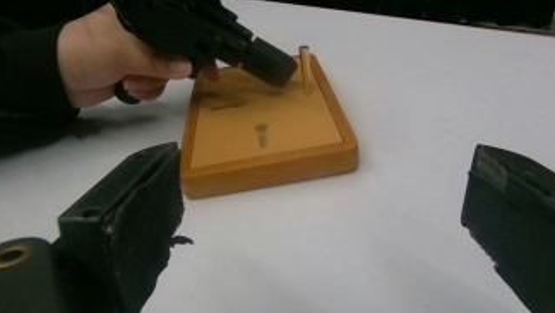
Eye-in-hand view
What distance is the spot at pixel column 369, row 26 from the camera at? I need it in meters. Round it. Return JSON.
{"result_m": 0.48}
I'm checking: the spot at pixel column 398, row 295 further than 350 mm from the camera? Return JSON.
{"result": false}
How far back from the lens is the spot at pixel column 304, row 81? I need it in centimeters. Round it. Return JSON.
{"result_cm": 32}
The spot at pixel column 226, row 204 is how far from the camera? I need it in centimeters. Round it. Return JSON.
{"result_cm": 24}
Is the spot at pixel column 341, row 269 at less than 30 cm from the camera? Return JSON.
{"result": true}
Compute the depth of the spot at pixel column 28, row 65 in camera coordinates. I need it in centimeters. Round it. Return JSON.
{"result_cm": 28}
